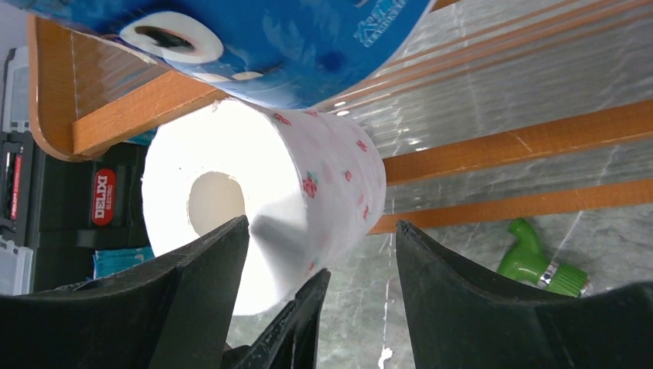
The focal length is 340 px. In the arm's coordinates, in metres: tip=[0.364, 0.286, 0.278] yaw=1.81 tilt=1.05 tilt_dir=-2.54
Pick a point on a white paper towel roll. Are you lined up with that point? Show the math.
White paper towel roll: pixel (300, 157)
Spot straight below the gripper: (319, 224)
Error right in the image ≈ -0.006 m
Error up in the image ≈ 0.029 m
Image right, in the arm's axes = (cos(yaw), sin(yaw)) = (cos(1.81), sin(1.81)) = (-0.237, 0.972)
Image up, in the arm's axes = (-sin(yaw), cos(yaw)) = (-0.972, -0.237)
Move = error right × image right + error up × image up = -0.006 × (-0.237, 0.972) + 0.029 × (-0.972, -0.237) = (-0.027, -0.013) m
Target = tip + move = (0.364, 0.286) + (-0.027, -0.013) = (0.337, 0.273) m
Length of the move = √((-0.027)² + (-0.013)²) = 0.030 m
Lined up (within 0.02 m)? 0.030 ≥ 0.02, so no
